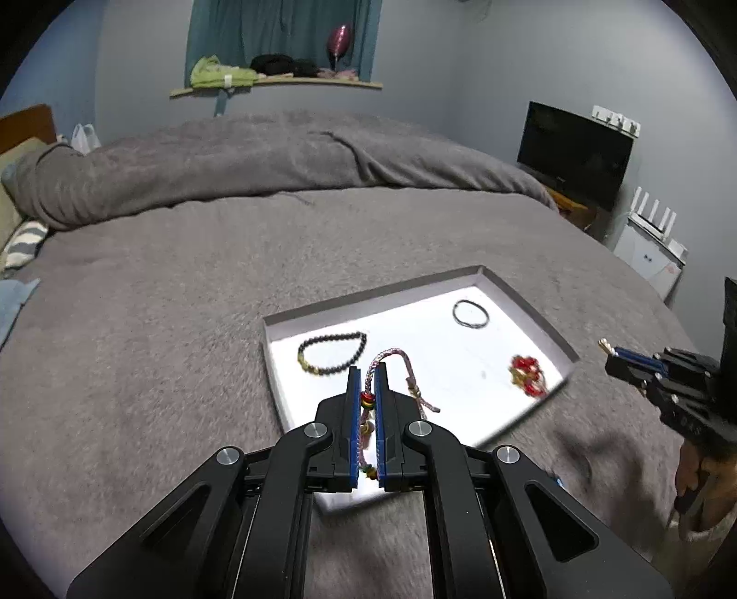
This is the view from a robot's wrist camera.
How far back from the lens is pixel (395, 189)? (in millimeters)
Along the camera's viewing axis, pixel (395, 189) is 675 mm out.
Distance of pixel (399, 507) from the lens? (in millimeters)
Pixel (399, 507) appears at a camera distance of 169 mm.
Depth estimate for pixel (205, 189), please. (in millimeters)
The estimated depth of pixel (205, 189) from the camera is 535 mm.
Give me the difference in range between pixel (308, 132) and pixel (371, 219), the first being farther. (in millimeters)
From the camera, pixel (308, 132) is more distant than pixel (371, 219) by 210 mm.
